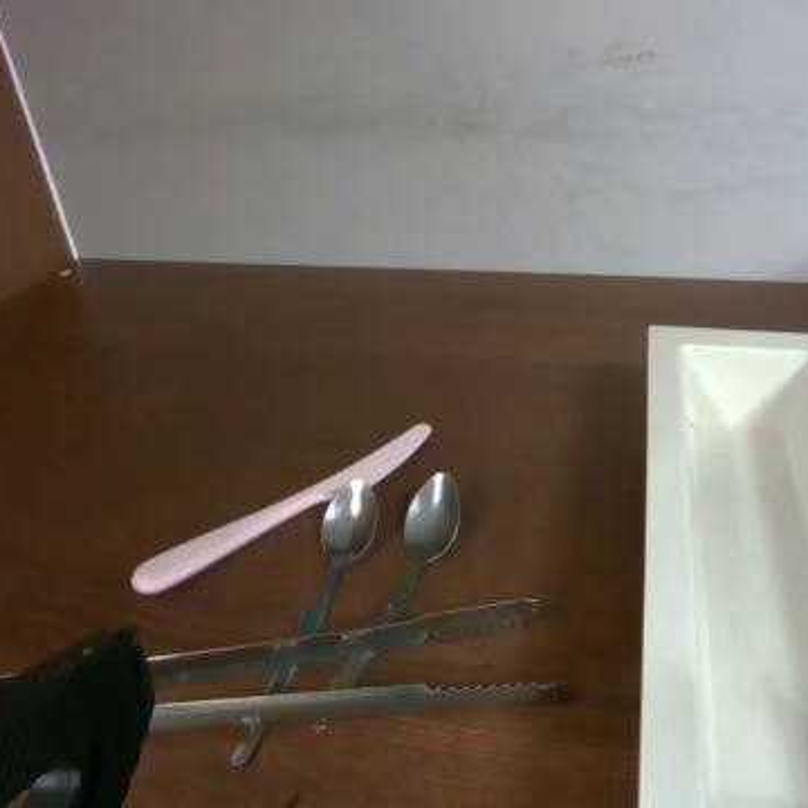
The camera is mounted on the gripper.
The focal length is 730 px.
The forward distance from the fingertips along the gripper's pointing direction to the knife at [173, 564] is 206 mm.
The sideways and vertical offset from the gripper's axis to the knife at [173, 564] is 155 mm to the left and 148 mm down.
